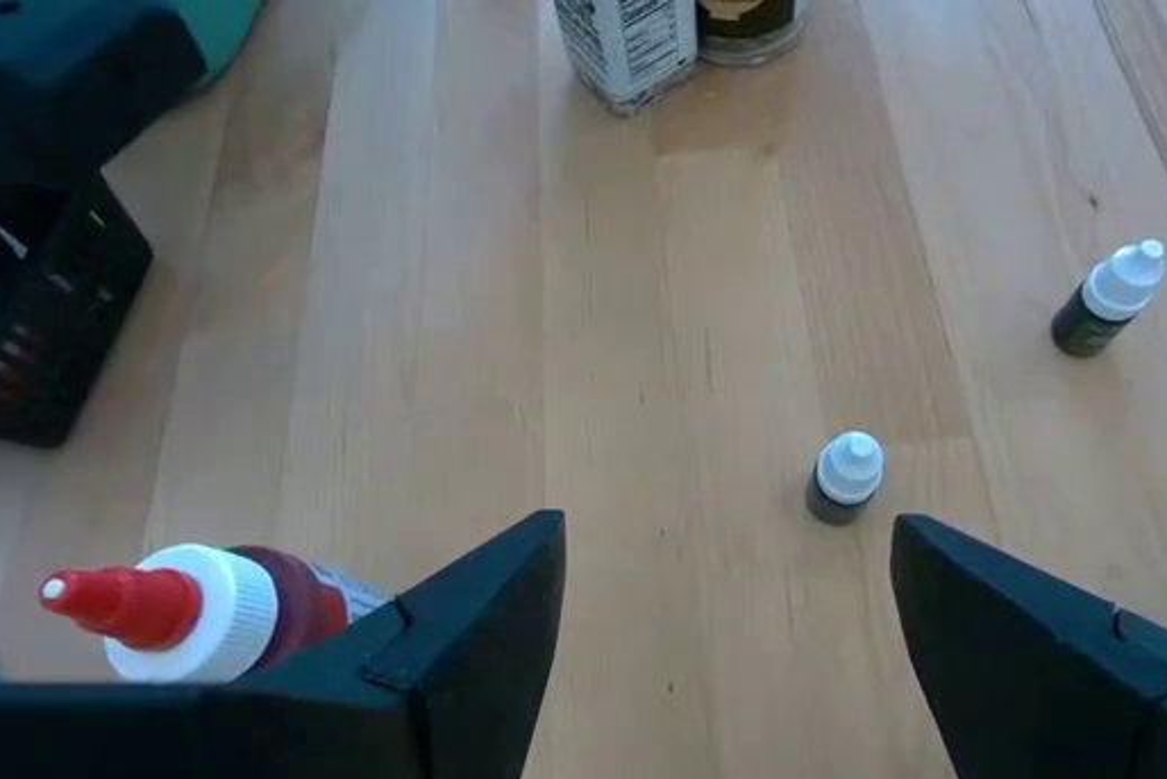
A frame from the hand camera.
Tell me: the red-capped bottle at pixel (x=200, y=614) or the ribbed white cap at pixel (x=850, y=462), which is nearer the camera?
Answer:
red-capped bottle
